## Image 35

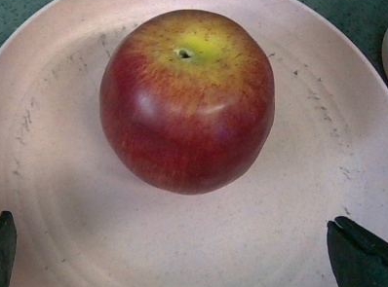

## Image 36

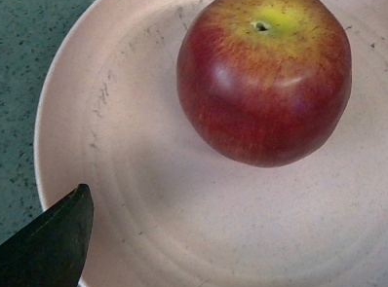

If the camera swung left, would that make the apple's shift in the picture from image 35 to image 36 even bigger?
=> yes
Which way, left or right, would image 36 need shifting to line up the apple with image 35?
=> left
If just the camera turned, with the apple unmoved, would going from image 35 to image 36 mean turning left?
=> yes
